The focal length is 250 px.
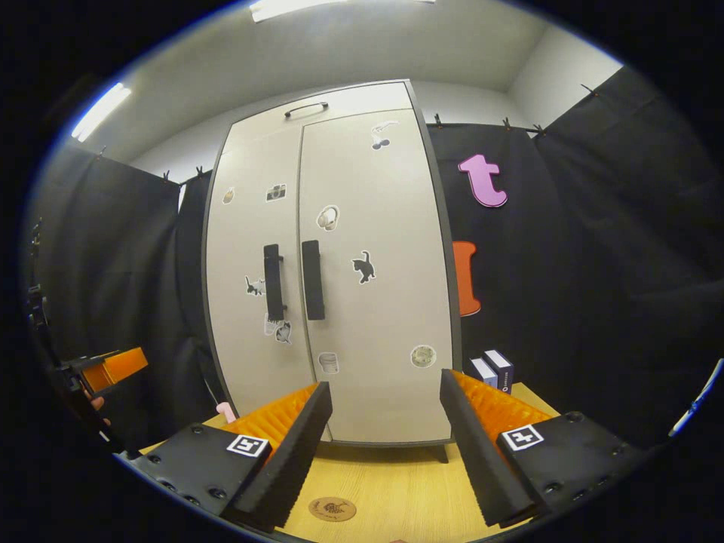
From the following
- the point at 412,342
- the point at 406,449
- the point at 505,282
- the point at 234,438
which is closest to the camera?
the point at 234,438

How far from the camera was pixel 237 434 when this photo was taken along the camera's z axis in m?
0.07

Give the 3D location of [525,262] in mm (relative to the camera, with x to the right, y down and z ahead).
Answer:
(664, -48, 822)

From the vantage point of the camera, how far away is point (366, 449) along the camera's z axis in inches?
21.12

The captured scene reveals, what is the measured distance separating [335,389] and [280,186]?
47.9cm

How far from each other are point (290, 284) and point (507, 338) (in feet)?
2.86

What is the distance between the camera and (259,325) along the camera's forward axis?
453mm

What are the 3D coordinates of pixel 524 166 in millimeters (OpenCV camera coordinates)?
(749, -572, 842)

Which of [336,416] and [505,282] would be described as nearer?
[336,416]

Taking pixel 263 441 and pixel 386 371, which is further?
pixel 386 371

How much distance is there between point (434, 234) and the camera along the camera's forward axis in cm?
39.4

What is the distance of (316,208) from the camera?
0.44 metres

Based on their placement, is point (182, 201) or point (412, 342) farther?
point (182, 201)

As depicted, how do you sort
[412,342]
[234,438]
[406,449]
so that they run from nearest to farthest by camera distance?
[234,438] < [412,342] < [406,449]

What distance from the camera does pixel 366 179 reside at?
0.42 m

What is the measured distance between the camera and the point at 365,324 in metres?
0.40

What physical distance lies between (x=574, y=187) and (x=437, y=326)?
3.258 ft

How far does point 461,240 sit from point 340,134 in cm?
65.7

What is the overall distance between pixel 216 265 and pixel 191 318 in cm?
82.6

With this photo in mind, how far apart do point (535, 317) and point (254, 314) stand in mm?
1003

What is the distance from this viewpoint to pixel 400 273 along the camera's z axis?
0.40 metres

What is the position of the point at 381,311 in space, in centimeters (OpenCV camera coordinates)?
(3.3, 7.7, 40.0)

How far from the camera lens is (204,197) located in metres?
1.03
